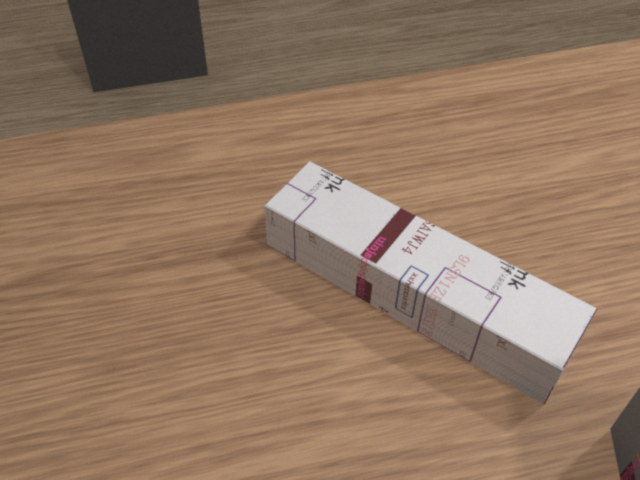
(1) farther from camera: the point at 544,374 than the point at 308,166? (Y/N)
Solution: N
(2) What's the distance to the box at 429,279 from the camera position? Round it.
Solution: Roughly 17 inches from the viewpoint.
(3) Can you tell how far the point at 379,239 is from the camera? Round it.
Solution: Estimated at 17 inches.
(4) Tell me the distance from the viewpoint to the point at 437,214. Round it.
Solution: Maybe 20 inches.
(5) Please report the distance between the lens and the point at 429,241. Round it.
Solution: 17 inches.
(6) How far away does the point at 394,197 sit from the point where this was shot? Round it.
Solution: Looks like 20 inches.
